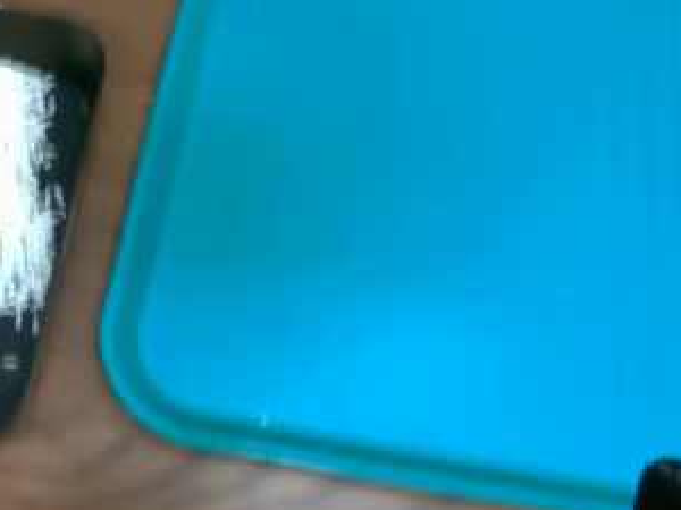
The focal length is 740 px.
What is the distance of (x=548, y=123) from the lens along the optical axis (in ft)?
1.26

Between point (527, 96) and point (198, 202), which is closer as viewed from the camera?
point (198, 202)

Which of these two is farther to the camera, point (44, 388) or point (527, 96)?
point (527, 96)

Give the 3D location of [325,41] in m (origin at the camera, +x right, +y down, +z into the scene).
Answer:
(-0.008, -0.110, 0.376)

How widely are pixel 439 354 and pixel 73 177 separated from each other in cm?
18.4

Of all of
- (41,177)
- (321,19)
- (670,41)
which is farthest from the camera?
(670,41)

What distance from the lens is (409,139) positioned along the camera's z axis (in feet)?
1.20

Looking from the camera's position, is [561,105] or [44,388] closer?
[44,388]

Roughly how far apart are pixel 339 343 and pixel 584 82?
196 mm

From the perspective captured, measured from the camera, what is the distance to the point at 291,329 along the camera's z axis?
32.6 centimetres

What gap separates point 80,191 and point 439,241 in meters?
0.17

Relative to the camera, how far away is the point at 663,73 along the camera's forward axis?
0.41 m

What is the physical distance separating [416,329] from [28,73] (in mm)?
219

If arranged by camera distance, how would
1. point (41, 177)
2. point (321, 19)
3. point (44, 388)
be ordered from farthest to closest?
1. point (321, 19)
2. point (41, 177)
3. point (44, 388)

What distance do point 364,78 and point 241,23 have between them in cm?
6.9

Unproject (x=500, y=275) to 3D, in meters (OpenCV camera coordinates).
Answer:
(0.074, 0.009, 0.352)

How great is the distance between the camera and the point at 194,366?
313mm

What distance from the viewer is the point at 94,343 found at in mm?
312

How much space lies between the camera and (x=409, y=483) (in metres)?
0.30

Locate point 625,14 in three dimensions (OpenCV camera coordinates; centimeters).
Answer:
(15.7, -13.4, 41.6)

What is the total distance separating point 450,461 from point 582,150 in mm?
172

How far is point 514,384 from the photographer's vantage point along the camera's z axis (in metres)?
0.34

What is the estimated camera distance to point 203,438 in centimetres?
29.1
